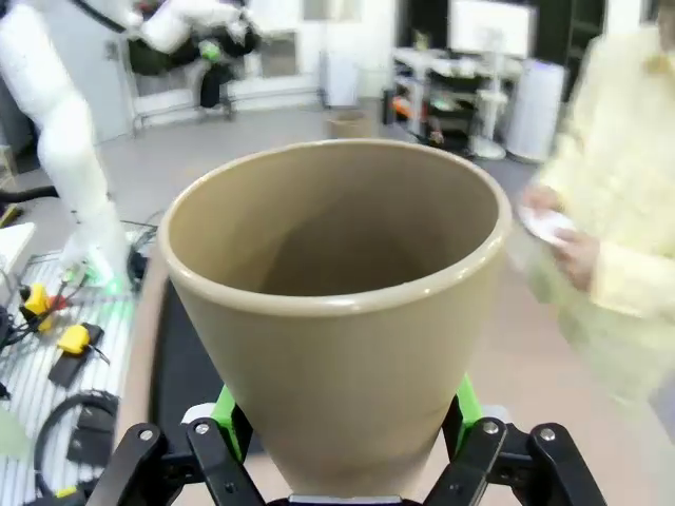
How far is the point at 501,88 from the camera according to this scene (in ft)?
9.508

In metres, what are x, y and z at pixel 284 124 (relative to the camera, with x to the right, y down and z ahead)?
(-0.525, -1.354, 3.465)

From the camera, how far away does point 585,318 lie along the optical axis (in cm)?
56.1

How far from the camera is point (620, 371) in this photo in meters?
0.531

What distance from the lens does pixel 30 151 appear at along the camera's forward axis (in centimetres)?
361.4

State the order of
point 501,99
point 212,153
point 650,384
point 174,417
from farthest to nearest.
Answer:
point 212,153 → point 501,99 → point 650,384 → point 174,417

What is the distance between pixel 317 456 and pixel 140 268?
80.3cm

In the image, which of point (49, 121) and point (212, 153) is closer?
point (49, 121)

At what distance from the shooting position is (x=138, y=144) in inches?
132.05

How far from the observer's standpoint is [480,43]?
8.058 ft

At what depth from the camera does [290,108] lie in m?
3.875

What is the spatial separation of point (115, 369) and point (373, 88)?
416.7 cm

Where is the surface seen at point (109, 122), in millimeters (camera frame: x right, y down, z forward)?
(-2492, -1559, 3420)

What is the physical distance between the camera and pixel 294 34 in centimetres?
344.9

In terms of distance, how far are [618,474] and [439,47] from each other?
457.0 centimetres

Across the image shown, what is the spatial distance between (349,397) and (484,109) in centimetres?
326.8

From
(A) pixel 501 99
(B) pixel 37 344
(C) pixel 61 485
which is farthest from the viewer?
(A) pixel 501 99

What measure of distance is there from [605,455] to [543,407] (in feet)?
0.346

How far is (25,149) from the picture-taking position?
369.5 cm

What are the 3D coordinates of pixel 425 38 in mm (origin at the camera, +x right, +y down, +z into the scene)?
(783, -2073, 2989)

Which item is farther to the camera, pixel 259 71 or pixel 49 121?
pixel 259 71

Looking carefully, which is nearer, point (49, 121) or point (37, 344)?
point (49, 121)

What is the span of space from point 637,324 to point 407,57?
305.6 centimetres
